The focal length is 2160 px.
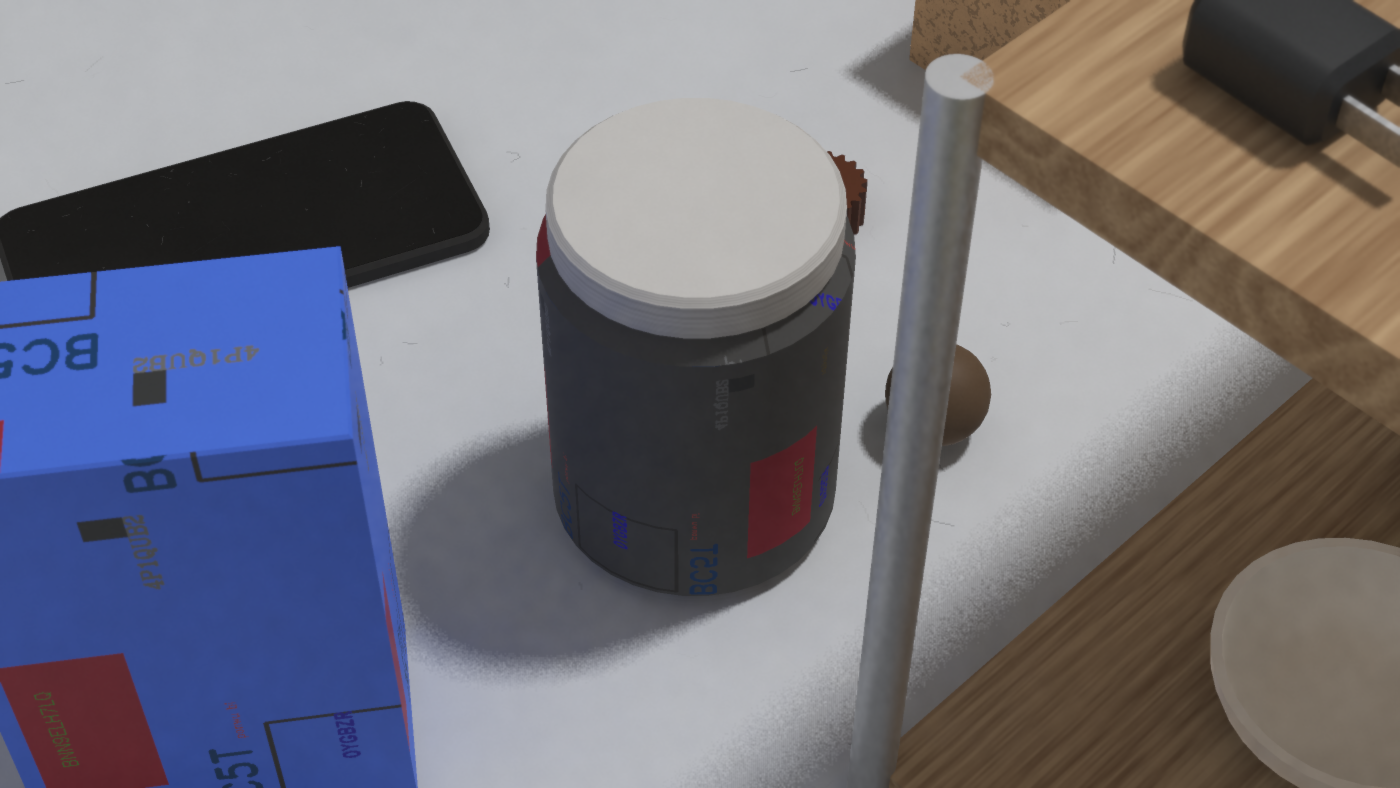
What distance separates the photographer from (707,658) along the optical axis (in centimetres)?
62.1

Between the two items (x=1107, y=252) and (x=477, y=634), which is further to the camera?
(x=1107, y=252)

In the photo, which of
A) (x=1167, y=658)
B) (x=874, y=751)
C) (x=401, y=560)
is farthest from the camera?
(x=401, y=560)

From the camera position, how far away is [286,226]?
72.3cm

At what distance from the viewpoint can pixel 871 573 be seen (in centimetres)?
51.4

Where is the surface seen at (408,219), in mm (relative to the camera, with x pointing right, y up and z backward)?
(-98, 58, -725)

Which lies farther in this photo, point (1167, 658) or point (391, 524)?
point (391, 524)

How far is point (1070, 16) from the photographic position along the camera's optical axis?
410 millimetres

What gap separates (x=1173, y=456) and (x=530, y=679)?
212mm

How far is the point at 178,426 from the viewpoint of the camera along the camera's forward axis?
1.548 ft

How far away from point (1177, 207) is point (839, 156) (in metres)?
0.364

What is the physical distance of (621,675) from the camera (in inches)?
24.29

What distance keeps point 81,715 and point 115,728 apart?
10 mm

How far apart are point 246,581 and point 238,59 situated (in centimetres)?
33.8

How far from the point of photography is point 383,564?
1.779ft

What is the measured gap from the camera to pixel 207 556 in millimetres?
494

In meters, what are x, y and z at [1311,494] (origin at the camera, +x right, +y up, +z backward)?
(0.181, -0.030, -0.641)
